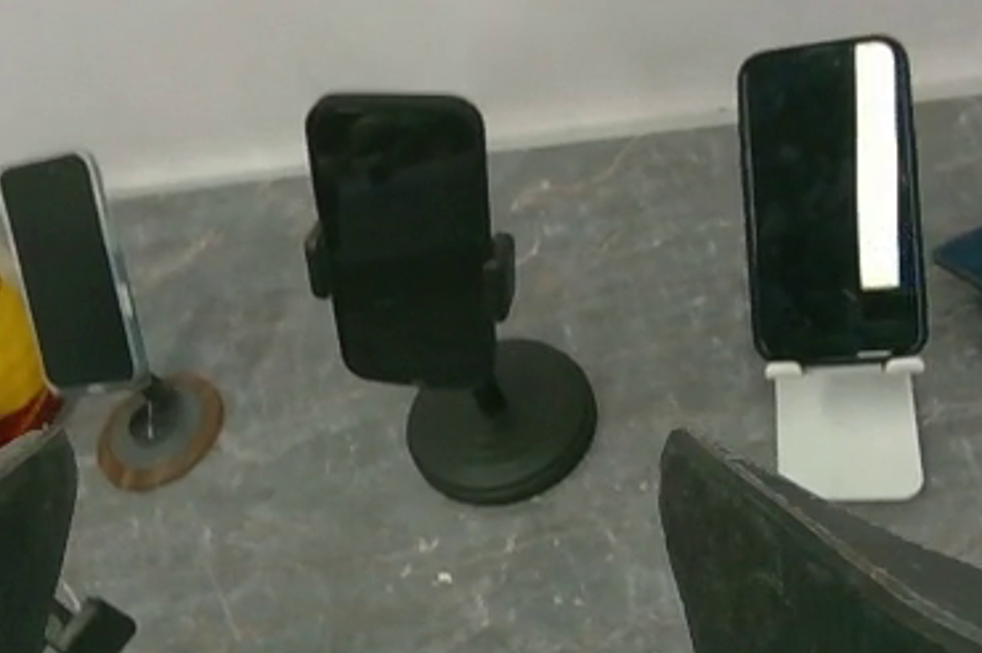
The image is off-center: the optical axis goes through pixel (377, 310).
[request] Estimate the position of the phone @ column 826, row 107 with respect to the gripper's fingertips: three numbers x, y, z in centimeters, camera axes x right, y down, z forward.
[reply] (20.9, -11.4, 32.7)
